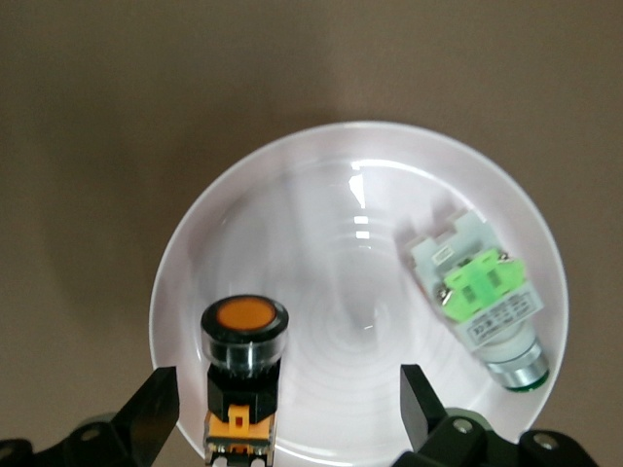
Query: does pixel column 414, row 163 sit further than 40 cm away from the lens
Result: no
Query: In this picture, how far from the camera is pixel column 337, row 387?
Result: ~18.7 cm
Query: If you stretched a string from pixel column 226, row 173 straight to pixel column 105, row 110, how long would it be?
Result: ~6.2 cm
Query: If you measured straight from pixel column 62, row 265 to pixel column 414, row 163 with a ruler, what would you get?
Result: ~16.7 cm
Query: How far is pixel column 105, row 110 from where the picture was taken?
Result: ~16.2 cm
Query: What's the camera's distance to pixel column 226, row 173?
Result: ~15.4 cm
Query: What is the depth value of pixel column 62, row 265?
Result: ~17.3 cm
